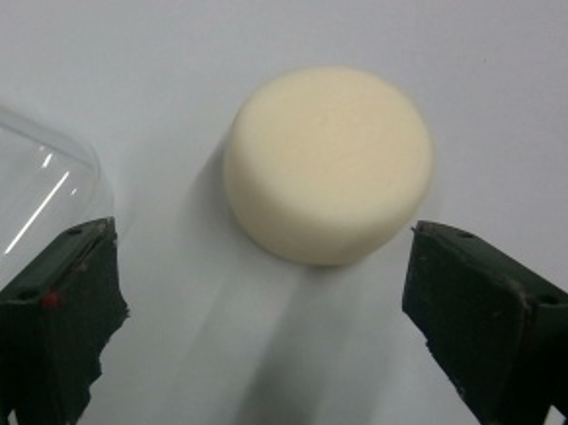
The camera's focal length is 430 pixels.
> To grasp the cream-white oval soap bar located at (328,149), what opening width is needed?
63 mm
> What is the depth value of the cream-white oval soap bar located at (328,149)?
127 mm
